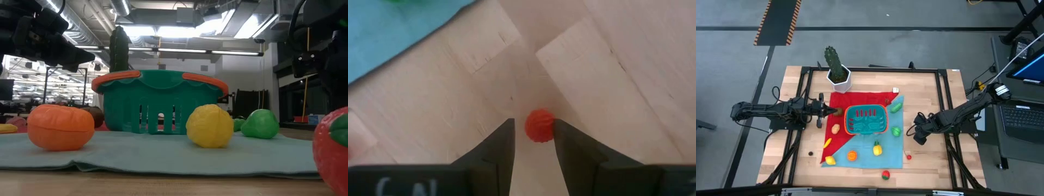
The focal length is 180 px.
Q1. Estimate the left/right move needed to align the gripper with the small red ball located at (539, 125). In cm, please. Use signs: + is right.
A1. +0.1

